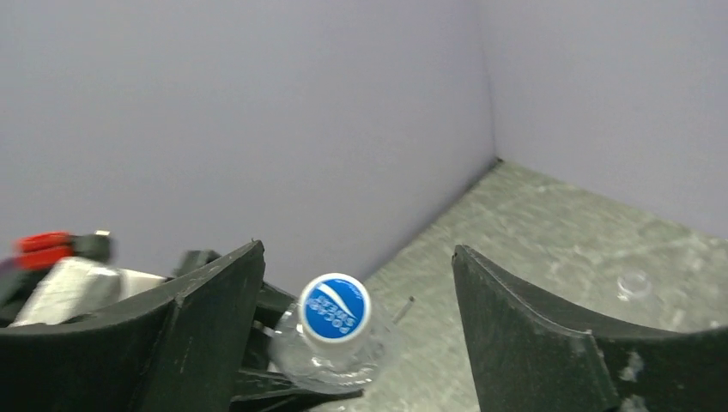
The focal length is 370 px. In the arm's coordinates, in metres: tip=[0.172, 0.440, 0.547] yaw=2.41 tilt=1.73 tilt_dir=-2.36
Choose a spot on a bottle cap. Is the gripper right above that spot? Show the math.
Bottle cap: at (335, 300)
Spot straight below the gripper: below the picture
Gap right in the picture ≈ -0.013 m
Gap up in the picture ≈ -0.012 m, after correcting for the viewing angle (in raw pixels, the point is above the landing spot)
Picture right, in the arm's axes = (cos(yaw), sin(yaw)) = (cos(2.41), sin(2.41)) = (-0.744, 0.668)
Picture up, in the arm's axes = (-sin(yaw), cos(yaw)) = (-0.668, -0.744)
Move = gap right × picture right + gap up × picture up = -0.013 × (-0.744, 0.668) + (-0.012) × (-0.668, -0.744) = (0.018, 0.000) m
Target = tip + move = (0.172, 0.440) + (0.018, 0.000) = (0.190, 0.440) m
Length of the move = √(0.018² + 0.000²) = 0.018 m
Lined up (within 0.02 m)? 0.018 < 0.02, so yes
